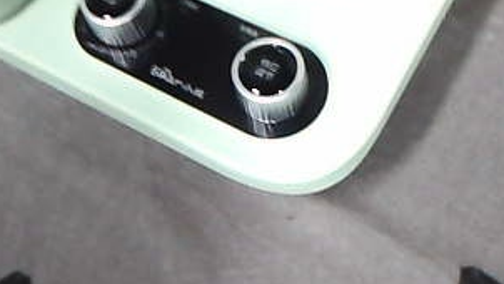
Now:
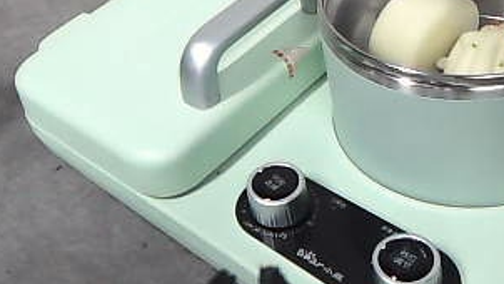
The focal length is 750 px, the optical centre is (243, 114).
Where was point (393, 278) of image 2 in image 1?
[255, 92]
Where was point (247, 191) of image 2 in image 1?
[82, 9]
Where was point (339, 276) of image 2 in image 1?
[200, 92]
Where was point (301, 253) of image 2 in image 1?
[155, 71]
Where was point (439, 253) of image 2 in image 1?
[303, 53]
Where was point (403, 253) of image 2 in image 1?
[263, 62]
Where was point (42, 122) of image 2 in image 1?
out of view
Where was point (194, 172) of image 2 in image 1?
out of view
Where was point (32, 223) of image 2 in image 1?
out of view
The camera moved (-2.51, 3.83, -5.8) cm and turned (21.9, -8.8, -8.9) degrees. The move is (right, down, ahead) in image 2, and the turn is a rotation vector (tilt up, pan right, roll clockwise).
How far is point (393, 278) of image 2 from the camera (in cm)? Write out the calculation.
Match in image 1: (255, 92)
Lens distortion: small
Corrected for the turn = (255, 92) rotated by (-21.9, 8.8, 8.9) degrees = (357, 404)
Shift in y = 404 - 278 = 126 px
Pixels from centre = 404 - 114 = 290 px
Depth = (focal length * move down - pixels from centre * move ahead) / shift = (750 * 3.83 - 290 * (-5.8)) / 126 = (2872.5 - (-1682)) / 126 = 4554.5 / 126 = 36.1 cm
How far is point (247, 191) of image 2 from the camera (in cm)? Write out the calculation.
Match in image 1: (82, 9)
Lens distortion: small
Corrected for the turn = (82, 9) rotated by (-21.9, 8.8, 8.9) degrees = (194, 284)
Shift in y = 284 - 191 = 93 px
Pixels from centre = 284 - 114 = 170 px
Depth = (focal length * move down - pixels from centre * move ahead) / shift = (750 * 3.83 - 170 * (-5.8)) / 93 = (2872.5 - (-986)) / 93 = 3858.5 / 93 = 41.5 cm
